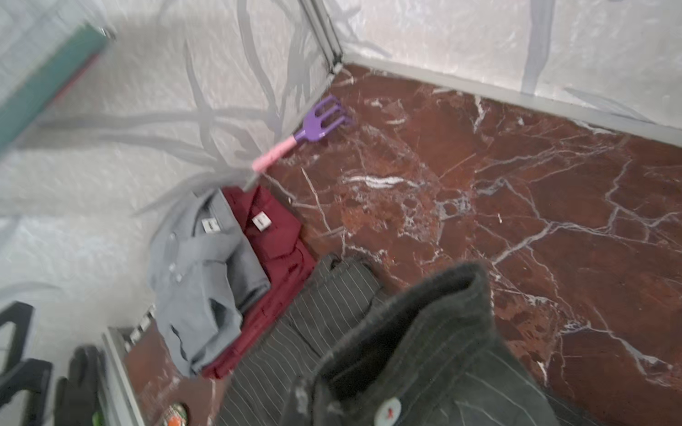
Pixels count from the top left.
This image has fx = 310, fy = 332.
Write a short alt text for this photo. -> Folded clothes and a small gardening tool lie on a reddish-brown marbled surface beside pale patterned walls.
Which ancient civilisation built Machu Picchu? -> The Inca
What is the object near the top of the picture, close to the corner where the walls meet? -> It is a small purple hand fork with a pink handle.
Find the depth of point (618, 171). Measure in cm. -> 39.6
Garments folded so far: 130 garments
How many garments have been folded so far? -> So far, 130 garments have been folded.
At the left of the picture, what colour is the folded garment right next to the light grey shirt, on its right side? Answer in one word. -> Red
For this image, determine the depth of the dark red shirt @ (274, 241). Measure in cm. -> 49.6
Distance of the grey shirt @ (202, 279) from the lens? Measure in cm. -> 41.6
